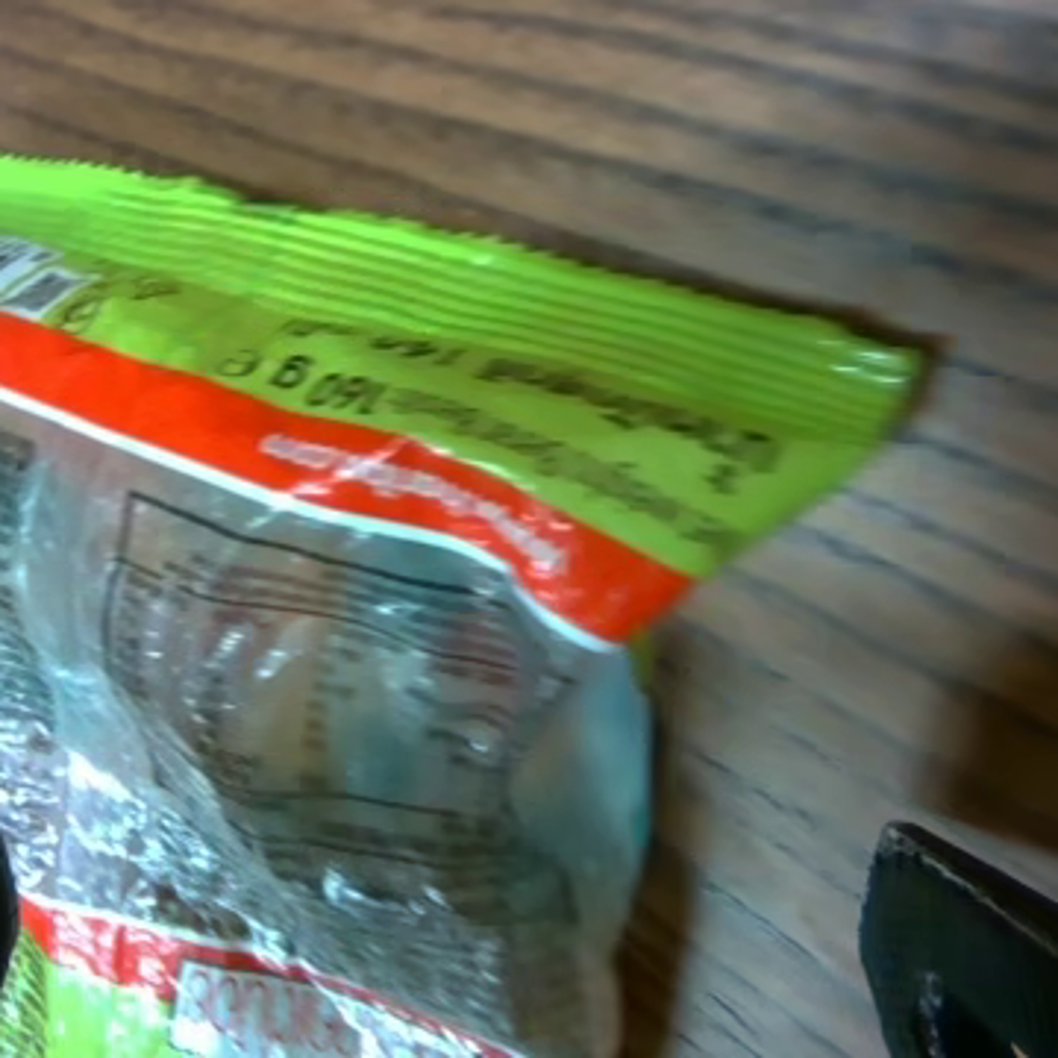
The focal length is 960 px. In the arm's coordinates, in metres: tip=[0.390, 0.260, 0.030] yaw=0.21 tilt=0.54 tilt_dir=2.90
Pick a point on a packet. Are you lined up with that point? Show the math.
Packet: at (307, 474)
Spot straight below the gripper: (443, 861)
Gap right in the picture: about -0.014 m
Gap up in the picture: about 0.039 m
Picture right, in the arm's axes = (cos(yaw), sin(yaw)) = (cos(0.21), sin(0.21)) = (0.978, 0.208)
Picture up, in the arm's axes = (-sin(yaw), cos(yaw)) = (-0.208, 0.978)
Move = gap right * picture right + gap up * picture up = -0.014 * (0.978, 0.208) + 0.039 * (-0.208, 0.978) = (-0.022, 0.035) m
Goal = tip + move = (0.390, 0.260) + (-0.022, 0.035) = (0.368, 0.295) m
Distance to move = sqrt((-0.022)^2 + 0.035^2) = 0.041 m
Lined up (within 0.02 m)? 0.041 >= 0.02, so no
